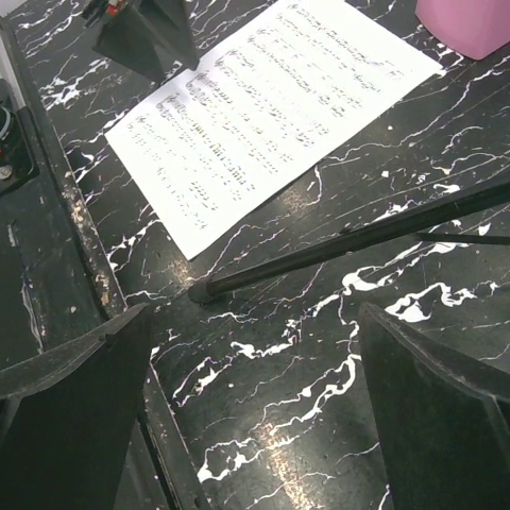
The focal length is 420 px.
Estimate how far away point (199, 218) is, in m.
0.396
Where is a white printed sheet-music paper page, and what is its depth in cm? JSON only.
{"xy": [294, 84], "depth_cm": 42.5}
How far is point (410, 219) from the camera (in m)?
0.217
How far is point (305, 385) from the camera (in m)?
0.311
